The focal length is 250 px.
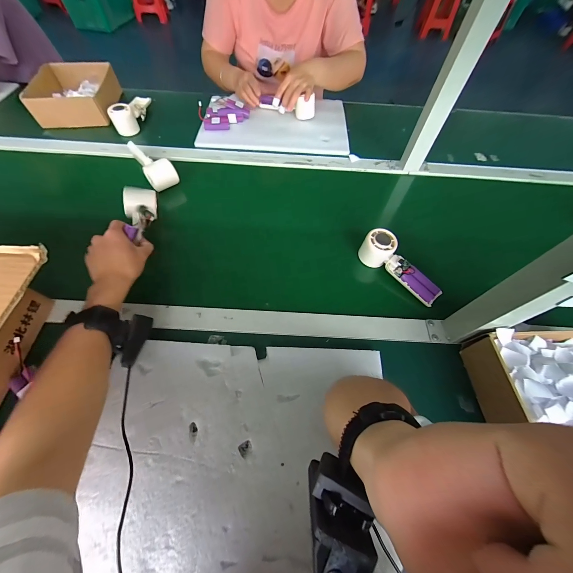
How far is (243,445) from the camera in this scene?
1.099ft

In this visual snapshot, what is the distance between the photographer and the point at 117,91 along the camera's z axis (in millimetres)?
754

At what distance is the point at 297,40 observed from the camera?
78.0 centimetres

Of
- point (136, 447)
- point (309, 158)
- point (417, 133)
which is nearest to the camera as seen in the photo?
point (136, 447)

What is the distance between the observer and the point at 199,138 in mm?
658

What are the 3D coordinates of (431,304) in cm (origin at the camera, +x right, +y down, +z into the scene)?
(25.6, 3.2, 44.3)

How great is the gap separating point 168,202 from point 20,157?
95.8 cm

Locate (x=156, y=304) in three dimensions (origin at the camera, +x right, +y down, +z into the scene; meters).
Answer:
(-0.223, 0.031, 0.433)

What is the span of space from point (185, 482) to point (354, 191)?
0.70m

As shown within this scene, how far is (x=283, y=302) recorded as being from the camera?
0.46 metres

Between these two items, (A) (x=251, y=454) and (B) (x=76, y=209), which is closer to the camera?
(A) (x=251, y=454)

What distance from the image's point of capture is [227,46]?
823mm

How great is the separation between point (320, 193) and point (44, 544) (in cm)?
73.8

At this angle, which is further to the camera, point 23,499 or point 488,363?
point 488,363

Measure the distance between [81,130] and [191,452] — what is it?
863 mm

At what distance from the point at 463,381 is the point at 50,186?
162.8cm

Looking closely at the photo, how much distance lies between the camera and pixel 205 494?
303 millimetres

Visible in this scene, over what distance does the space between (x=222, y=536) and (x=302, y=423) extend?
0.14 metres

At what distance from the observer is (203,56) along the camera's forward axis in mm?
849

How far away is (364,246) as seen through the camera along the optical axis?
0.48 metres

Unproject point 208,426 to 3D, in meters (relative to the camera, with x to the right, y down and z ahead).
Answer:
(-0.105, 0.189, 0.340)

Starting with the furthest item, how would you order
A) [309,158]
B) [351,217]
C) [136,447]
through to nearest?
[351,217], [309,158], [136,447]

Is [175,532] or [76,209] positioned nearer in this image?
[175,532]
